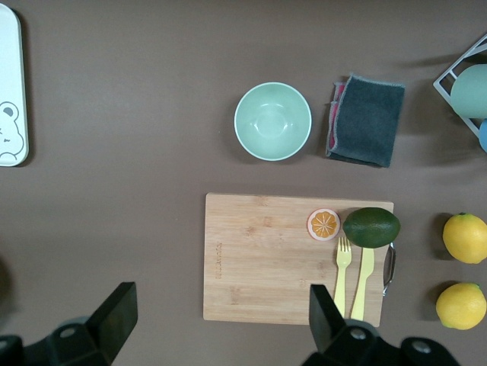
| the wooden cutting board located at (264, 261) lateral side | Right |
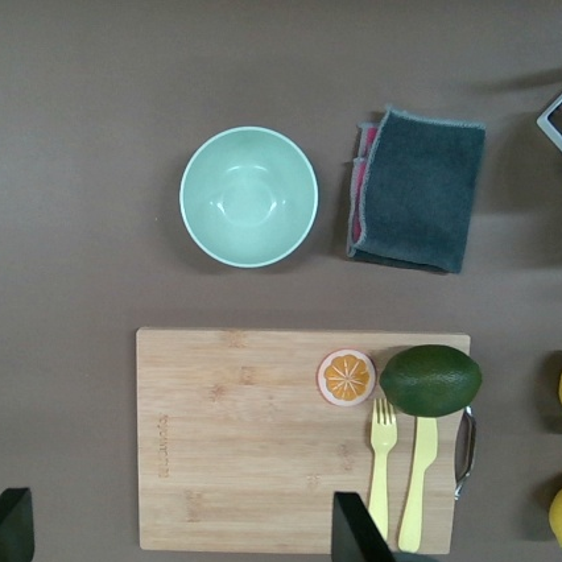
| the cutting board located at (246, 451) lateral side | Right |
